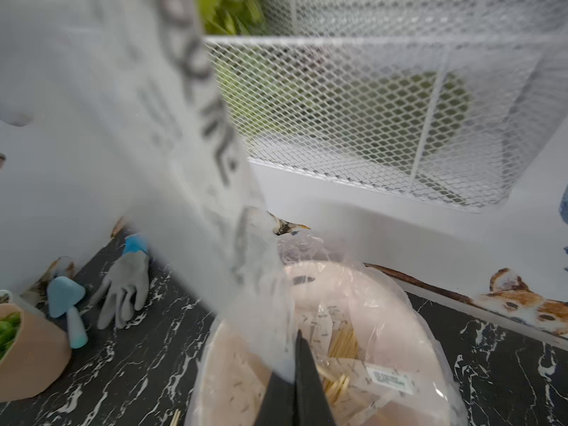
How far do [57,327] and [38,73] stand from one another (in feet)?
1.565

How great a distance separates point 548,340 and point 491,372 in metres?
0.116

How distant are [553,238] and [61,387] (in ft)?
2.690

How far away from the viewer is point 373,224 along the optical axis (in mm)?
431

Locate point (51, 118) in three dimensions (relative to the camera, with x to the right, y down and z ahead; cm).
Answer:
(-50.3, -19.2, 54.6)

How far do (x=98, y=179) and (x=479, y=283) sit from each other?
0.888 meters

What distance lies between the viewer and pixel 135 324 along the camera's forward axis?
0.509m

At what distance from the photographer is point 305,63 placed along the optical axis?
144 mm

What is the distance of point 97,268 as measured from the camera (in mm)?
613

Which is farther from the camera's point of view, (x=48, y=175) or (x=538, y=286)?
(x=48, y=175)

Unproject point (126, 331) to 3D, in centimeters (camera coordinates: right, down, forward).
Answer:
(-32.2, 22.6, 50.4)

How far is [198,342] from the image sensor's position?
464 mm

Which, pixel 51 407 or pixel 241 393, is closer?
pixel 241 393

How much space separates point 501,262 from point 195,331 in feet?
1.786

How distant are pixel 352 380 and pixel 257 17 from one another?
12.42 inches

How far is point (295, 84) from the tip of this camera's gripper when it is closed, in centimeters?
14.8

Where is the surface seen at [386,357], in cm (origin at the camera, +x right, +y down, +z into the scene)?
(10.0, 13.2, 22.7)

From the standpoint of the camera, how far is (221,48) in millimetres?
161

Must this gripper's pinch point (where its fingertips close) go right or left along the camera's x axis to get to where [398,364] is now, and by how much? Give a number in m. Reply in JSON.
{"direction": "right", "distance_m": 0.096}

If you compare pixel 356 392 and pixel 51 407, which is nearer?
pixel 356 392

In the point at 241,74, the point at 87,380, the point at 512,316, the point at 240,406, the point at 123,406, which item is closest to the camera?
the point at 241,74

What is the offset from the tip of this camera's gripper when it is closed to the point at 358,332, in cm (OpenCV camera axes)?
(7.1, 7.0, 16.1)

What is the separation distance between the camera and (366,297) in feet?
0.790

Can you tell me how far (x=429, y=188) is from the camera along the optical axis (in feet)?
0.582

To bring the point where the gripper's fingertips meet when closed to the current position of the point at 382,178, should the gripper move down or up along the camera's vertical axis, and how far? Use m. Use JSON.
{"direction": "up", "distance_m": 0.078}

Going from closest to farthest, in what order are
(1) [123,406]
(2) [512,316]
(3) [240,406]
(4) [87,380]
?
(3) [240,406] → (2) [512,316] → (1) [123,406] → (4) [87,380]

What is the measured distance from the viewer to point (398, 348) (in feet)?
0.718
